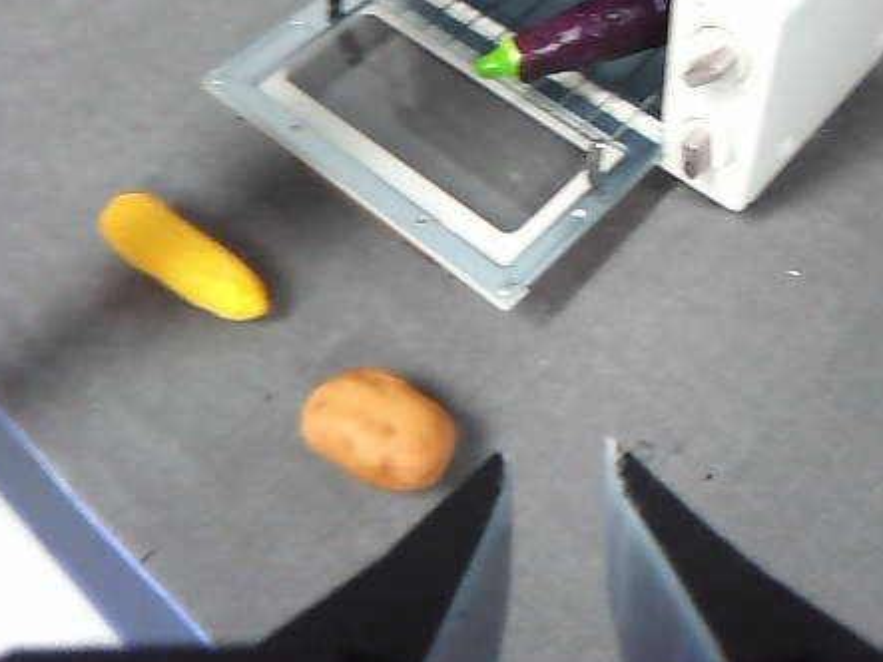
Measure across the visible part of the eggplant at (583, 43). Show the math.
Physical span ≈ 3.6 cm
Endpoints: (569, 8), (592, 63)
Apparent span = √((592 - 569)² + (63 - 8)²) = 60 px
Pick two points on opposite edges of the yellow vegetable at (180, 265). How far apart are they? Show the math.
Physical span ≈ 4.0 cm
Endpoints: (167, 285), (204, 234)
Apparent span = √((204 - 167)² + (285 - 234)²) = 63 px
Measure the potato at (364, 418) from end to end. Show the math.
Physical span ≈ 8.9 cm
Endpoints: (317, 387), (446, 471)
Apparent span = √((446 - 317)² + (471 - 387)²) = 154 px
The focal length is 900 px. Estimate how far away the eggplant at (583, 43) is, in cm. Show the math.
Distance from the camera = focal length · physical span / apparent span = 900 · 3.6 / 60 = 54.0 cm
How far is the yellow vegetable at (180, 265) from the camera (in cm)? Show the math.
Distance from the camera = focal length · physical span / apparent span = 900 · 4.0 / 63 = 57.1 cm
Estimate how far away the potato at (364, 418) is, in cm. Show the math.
Distance from the camera = focal length · physical span / apparent span = 900 · 8.9 / 154 = 52.0 cm
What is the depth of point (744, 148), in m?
0.539
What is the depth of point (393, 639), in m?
0.079
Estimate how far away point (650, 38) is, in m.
0.572
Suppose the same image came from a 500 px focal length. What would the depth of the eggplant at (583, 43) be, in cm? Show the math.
Distance from the camera = focal length · physical span / apparent span = 500 · 3.6 / 60 = 30.0 cm
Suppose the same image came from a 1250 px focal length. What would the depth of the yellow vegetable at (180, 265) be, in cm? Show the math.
Distance from the camera = focal length · physical span / apparent span = 1250 · 4.0 / 63 = 79.4 cm
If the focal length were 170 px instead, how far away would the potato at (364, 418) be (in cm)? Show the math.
Distance from the camera = focal length · physical span / apparent span = 170 · 8.9 / 154 = 9.8 cm
